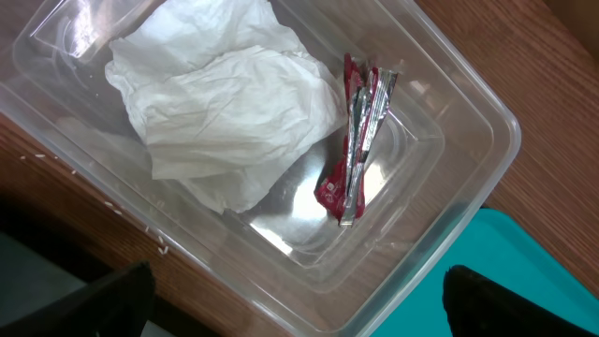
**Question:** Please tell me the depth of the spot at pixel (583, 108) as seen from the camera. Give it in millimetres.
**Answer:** 313 mm

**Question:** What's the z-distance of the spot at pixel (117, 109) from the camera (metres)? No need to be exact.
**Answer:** 0.24 m

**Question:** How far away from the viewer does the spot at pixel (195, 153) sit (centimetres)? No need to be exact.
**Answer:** 21 cm

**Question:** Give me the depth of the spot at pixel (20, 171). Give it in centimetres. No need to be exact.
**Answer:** 24 cm

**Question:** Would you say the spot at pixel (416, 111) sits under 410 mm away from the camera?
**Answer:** yes

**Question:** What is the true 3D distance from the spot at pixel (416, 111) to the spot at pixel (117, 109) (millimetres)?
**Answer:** 254 mm

